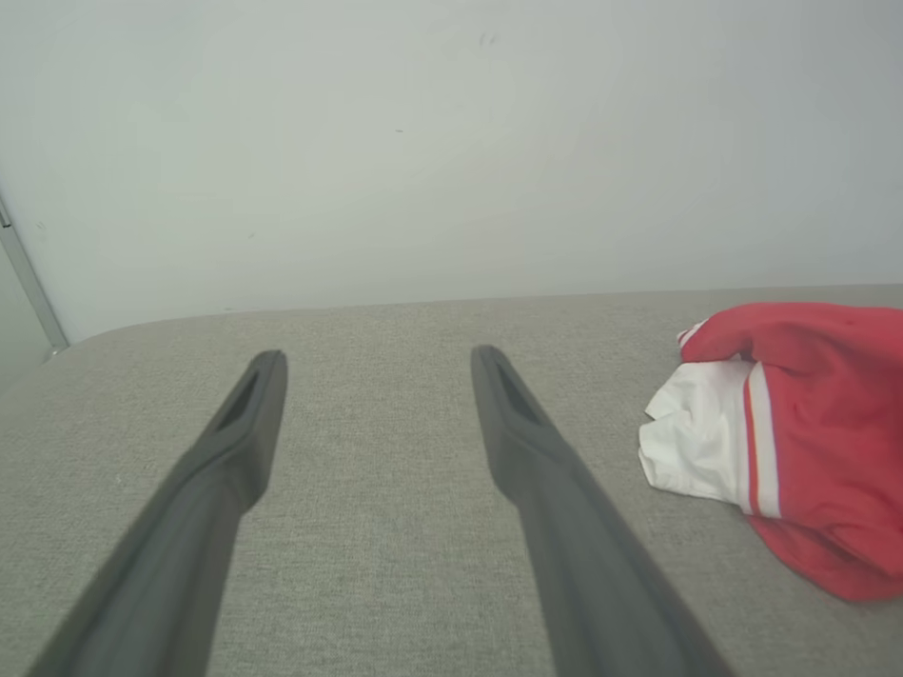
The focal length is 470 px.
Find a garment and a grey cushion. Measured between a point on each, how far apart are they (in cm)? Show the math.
Garment: at (829, 410), depth ~ 21.4 cm
Grey cushion: at (381, 587), depth ~ 21.3 cm
Offset across the image ~ 22.7 cm
Depth offset = 21.4 - 21.3 = 0.1 cm
Distance = sqrt(offset across the image**2 + depth offset**2) = sqrt(22.7**2 + 0.1**2) = 22.7 cm
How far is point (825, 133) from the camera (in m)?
0.559
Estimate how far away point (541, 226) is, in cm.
62.4
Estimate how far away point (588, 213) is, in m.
0.615
